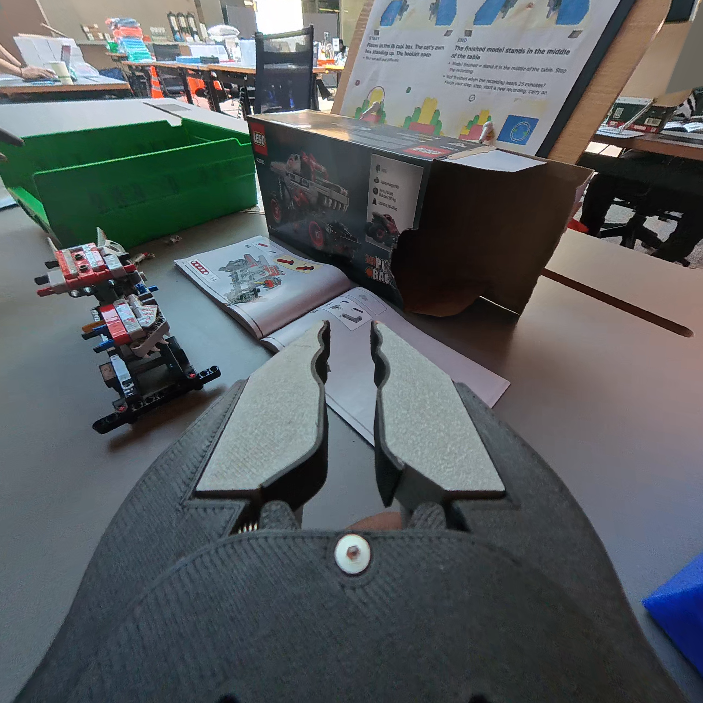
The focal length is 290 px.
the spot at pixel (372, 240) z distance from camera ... 30 cm
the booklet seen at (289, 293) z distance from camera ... 31 cm
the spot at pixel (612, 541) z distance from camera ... 17 cm
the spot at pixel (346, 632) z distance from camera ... 4 cm
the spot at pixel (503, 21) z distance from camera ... 30 cm
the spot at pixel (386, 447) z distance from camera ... 7 cm
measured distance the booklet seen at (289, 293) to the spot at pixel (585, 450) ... 29 cm
